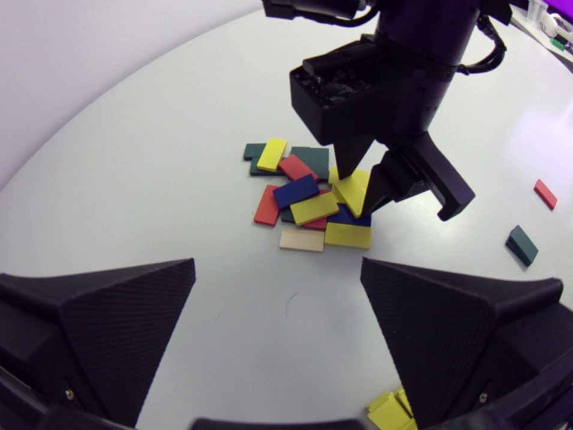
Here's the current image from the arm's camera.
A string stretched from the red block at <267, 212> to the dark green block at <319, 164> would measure 3.0 in.
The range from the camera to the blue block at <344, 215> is 9.8 in.
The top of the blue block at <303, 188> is 0.7 in above the tabletop.
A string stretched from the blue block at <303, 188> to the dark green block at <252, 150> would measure 3.3 in.
